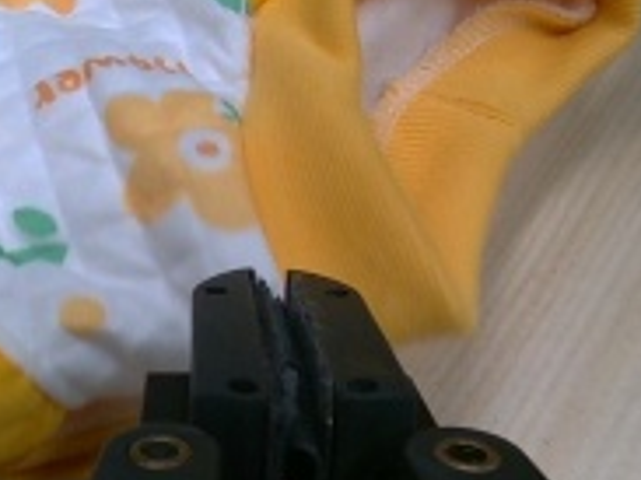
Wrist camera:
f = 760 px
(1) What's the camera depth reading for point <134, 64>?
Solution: Roughly 13.2 cm from the viewpoint.
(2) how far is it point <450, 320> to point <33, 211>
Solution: That's roughly 6.7 cm.
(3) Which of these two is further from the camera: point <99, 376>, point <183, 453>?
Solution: Point <99, 376> is further away.
